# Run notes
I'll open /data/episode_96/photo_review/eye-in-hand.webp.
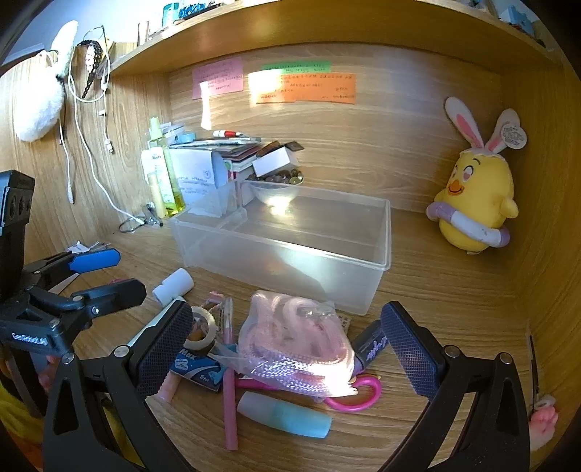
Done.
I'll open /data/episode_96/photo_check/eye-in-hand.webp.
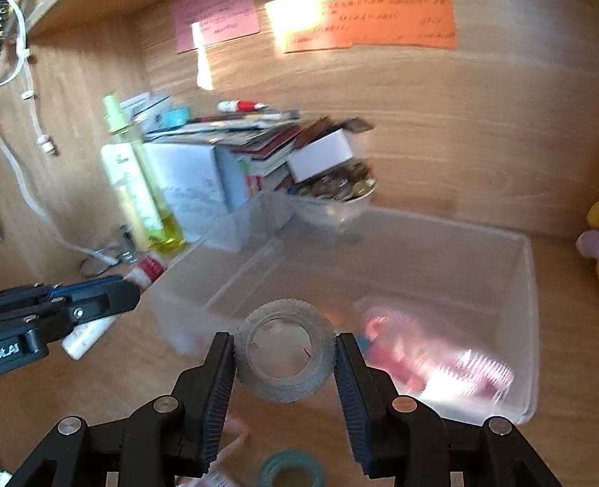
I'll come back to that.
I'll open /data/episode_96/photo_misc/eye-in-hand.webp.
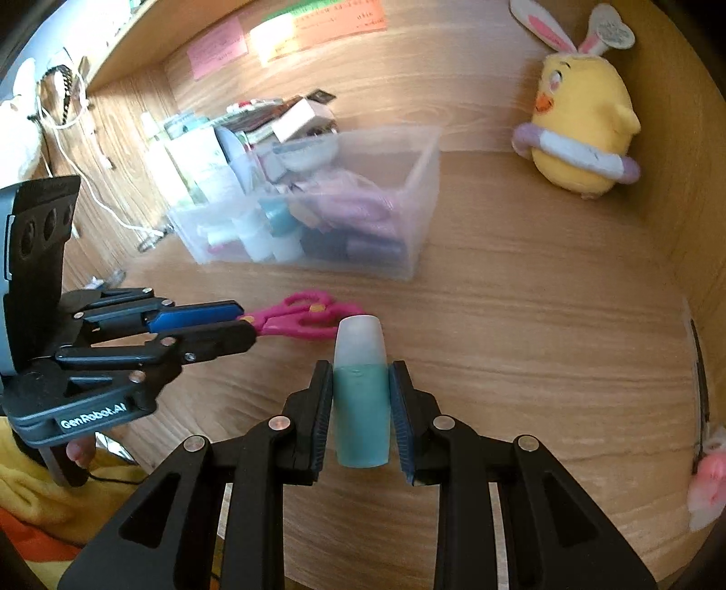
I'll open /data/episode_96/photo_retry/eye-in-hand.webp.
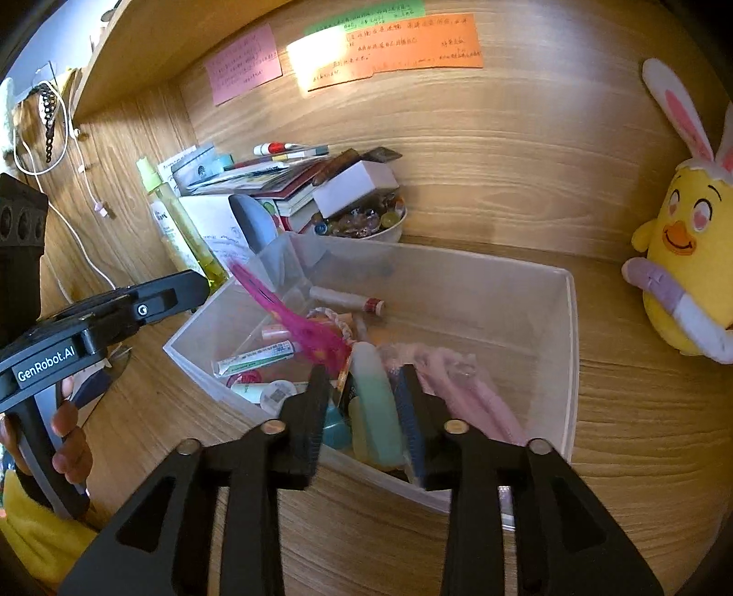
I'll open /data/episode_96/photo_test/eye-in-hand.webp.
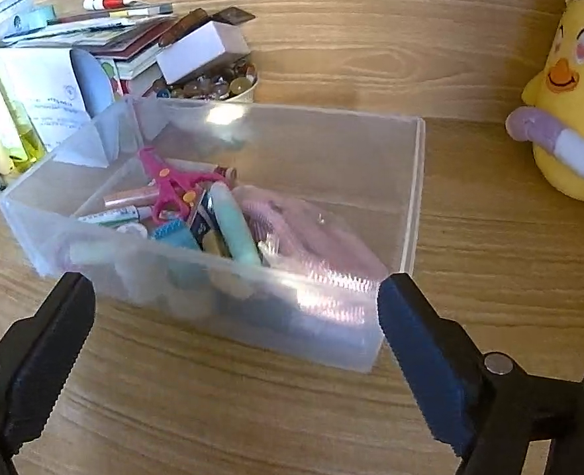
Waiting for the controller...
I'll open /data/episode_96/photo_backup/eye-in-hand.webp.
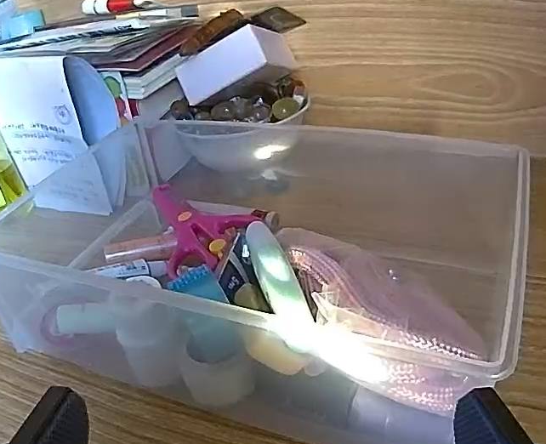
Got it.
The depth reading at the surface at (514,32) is 34.9 centimeters.
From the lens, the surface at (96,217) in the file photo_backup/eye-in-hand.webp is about 32.7 centimeters away.
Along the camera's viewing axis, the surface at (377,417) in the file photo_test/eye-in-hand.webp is 19.6 centimeters out.
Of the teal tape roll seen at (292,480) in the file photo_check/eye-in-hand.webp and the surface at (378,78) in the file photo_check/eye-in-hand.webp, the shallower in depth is the teal tape roll seen at (292,480) in the file photo_check/eye-in-hand.webp.
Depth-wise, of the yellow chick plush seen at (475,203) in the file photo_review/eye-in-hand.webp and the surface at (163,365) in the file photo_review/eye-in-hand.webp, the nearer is the surface at (163,365) in the file photo_review/eye-in-hand.webp.
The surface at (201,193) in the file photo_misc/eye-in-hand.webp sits 27.3 centimeters from the camera.
